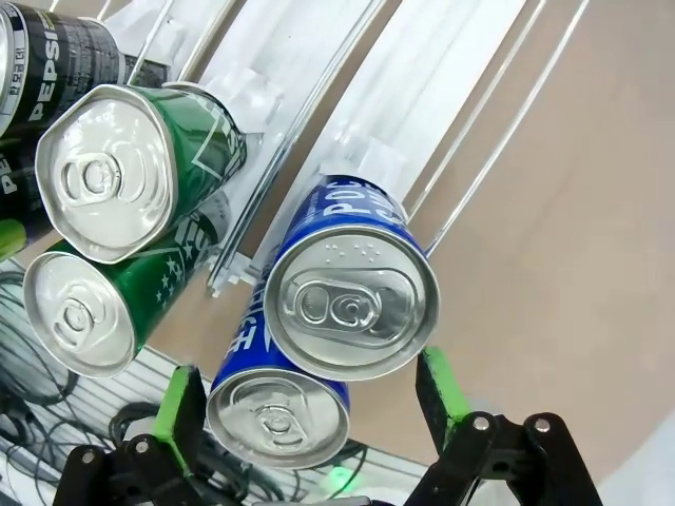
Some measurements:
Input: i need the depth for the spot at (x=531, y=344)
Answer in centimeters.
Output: 28.7 centimeters
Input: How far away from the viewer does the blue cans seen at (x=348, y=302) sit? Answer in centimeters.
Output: 10.8 centimeters
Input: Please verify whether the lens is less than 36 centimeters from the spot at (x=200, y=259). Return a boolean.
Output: true
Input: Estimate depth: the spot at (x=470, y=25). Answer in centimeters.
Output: 19.5 centimeters
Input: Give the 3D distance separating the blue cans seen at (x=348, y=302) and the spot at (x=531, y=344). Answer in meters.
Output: 0.246 meters
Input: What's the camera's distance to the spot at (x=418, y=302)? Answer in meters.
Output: 0.110 meters
